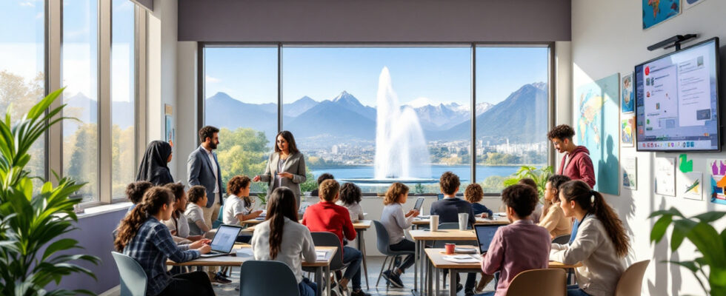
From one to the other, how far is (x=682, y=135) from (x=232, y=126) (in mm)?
5471

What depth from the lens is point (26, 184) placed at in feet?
8.04

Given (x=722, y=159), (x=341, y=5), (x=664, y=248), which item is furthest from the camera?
(x=341, y=5)

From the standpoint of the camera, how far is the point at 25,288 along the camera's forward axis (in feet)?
7.25

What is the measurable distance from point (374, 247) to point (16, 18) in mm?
4982

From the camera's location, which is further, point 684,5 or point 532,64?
point 532,64

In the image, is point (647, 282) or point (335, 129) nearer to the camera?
point (647, 282)

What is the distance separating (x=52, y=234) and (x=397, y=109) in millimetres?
6087

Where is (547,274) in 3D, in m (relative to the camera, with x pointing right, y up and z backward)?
(0.97, -0.67, -3.04)

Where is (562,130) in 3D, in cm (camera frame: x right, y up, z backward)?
(211, 18, -610)

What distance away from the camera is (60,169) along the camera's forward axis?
5.10 metres

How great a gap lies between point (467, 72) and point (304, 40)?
7.46 ft

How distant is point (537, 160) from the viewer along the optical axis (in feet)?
26.0

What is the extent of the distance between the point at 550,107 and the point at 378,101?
2.36 meters

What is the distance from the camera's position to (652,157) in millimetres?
5199

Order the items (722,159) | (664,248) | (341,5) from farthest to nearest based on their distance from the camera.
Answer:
1. (341,5)
2. (664,248)
3. (722,159)

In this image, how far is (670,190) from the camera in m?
4.84

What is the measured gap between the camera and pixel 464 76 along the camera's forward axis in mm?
7961

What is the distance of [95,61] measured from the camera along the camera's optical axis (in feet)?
18.9

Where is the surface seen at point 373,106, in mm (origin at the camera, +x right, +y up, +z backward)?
(141, 589, -8125)

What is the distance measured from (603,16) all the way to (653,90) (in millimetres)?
1745

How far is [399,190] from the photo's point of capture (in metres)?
5.73

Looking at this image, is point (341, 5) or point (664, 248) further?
point (341, 5)
